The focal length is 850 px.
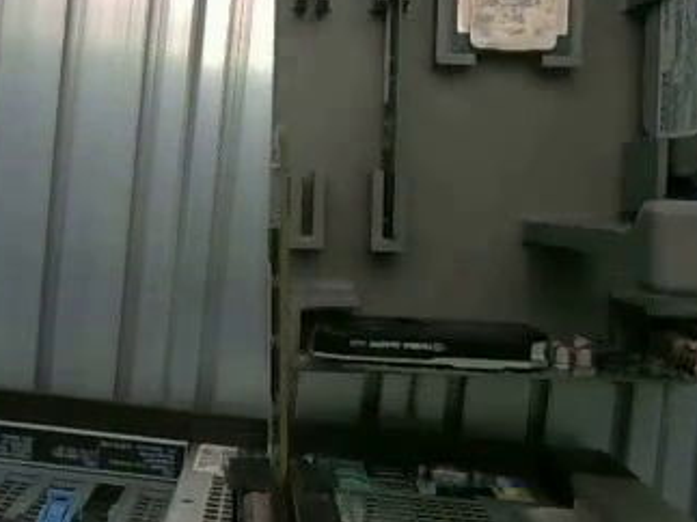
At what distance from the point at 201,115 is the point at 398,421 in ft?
0.567

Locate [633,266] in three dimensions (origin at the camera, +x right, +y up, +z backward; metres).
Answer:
(0.090, -0.001, -0.284)

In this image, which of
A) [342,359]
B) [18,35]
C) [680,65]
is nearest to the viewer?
[342,359]

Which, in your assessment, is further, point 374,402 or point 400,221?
point 374,402

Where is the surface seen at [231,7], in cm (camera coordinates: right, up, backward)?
(-5.5, 12.0, -39.4)

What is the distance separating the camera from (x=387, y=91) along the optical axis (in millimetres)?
382

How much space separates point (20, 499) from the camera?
1.136ft

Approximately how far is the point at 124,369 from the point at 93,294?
3.9cm

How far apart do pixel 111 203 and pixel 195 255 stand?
0.047 meters

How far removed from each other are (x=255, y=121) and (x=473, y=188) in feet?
0.347

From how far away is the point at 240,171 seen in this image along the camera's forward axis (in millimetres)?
398

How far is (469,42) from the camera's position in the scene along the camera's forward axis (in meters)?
0.385

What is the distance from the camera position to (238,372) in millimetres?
404

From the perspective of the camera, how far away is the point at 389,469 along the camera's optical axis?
0.393 metres

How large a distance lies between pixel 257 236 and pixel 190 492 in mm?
126

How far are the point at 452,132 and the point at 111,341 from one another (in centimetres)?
18.8

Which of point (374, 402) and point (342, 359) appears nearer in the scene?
point (342, 359)

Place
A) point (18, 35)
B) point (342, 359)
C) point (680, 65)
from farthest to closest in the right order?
point (18, 35)
point (680, 65)
point (342, 359)

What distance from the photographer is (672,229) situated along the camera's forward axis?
0.883ft

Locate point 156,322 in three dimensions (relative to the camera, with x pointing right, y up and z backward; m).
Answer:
(-0.092, -0.029, -0.399)

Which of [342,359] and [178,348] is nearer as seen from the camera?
[342,359]

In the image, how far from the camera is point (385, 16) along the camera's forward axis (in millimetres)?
392

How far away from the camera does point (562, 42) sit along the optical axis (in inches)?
15.32
